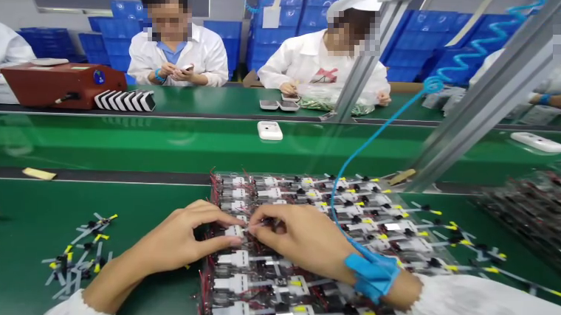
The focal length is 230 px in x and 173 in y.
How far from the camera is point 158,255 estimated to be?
0.837ft

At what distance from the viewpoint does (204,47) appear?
958mm

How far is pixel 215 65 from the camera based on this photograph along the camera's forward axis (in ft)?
3.42

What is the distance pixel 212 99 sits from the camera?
1166 mm

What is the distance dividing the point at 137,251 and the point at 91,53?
4094 millimetres

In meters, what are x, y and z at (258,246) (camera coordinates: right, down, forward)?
(-0.031, 0.148, 0.326)

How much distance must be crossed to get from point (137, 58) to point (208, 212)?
3.782 ft

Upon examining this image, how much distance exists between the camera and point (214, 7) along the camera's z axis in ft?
12.65

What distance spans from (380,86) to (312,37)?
0.39 meters

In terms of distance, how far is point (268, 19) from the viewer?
2.44 m

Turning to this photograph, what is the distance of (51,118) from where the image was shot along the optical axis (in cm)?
65.8

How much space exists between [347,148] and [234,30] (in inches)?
123.58

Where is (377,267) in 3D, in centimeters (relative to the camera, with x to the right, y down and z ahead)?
(7.0, 11.0, 22.7)

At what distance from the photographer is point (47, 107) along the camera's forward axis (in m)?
0.59

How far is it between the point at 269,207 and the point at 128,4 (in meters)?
4.11

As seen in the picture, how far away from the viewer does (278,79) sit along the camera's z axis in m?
1.05

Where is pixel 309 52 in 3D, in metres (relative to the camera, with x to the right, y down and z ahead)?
(0.130, -0.603, 0.988)
